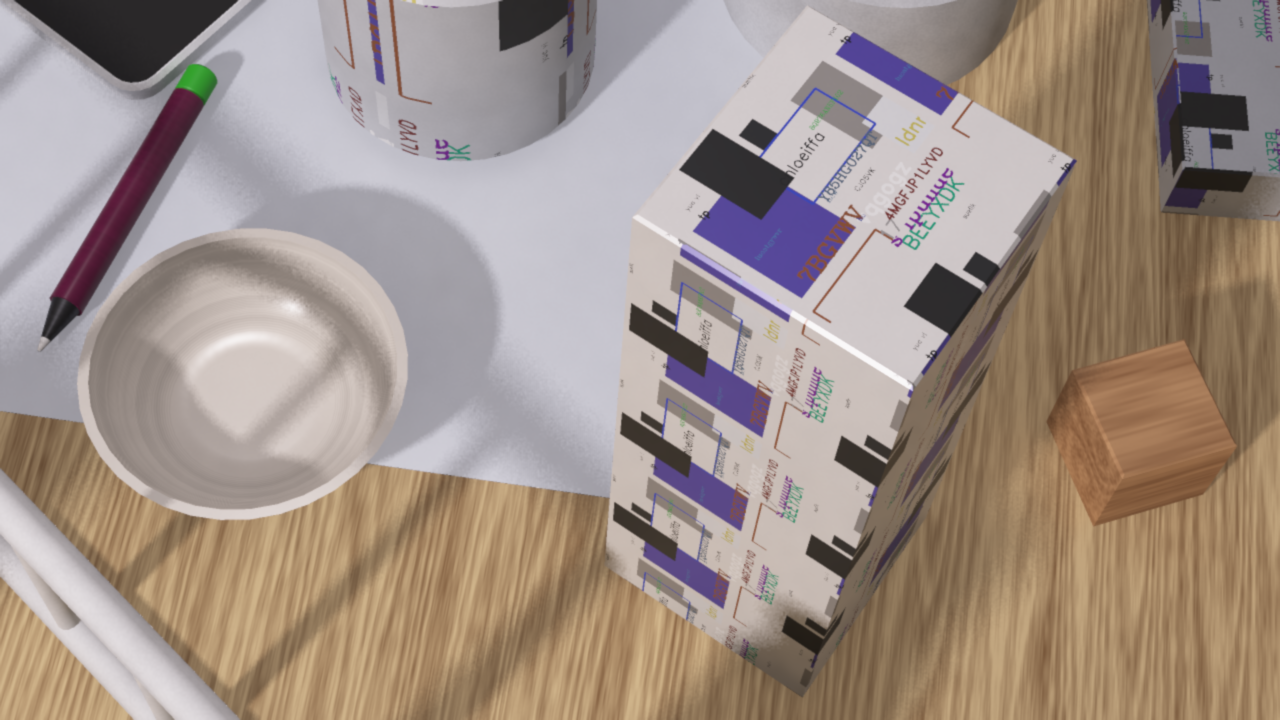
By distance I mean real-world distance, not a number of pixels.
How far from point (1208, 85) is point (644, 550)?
0.777ft

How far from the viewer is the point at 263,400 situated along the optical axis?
0.607 m

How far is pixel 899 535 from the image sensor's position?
56.0 cm

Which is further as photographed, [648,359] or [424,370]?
[424,370]

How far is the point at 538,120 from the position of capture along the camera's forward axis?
0.641 m

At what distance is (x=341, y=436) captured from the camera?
0.600 metres

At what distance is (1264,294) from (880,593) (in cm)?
16.0

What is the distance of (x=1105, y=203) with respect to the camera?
656 mm

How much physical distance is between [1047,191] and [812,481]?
8.5cm

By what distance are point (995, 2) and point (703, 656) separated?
0.223 metres

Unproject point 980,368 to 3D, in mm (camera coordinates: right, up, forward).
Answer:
(81, -2, 500)

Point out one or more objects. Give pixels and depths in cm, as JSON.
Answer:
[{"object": "box", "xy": [813, 338], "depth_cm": 41.6}, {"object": "cube", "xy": [1140, 432], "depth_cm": 58.1}]

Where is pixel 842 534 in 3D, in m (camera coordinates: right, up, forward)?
(0.046, -0.040, 0.479)

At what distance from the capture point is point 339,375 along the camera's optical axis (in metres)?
0.611

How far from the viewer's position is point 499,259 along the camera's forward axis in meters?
0.637

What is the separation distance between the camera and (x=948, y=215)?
1.397 ft

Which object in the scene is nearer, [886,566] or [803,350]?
[803,350]

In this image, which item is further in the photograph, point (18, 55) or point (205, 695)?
point (18, 55)
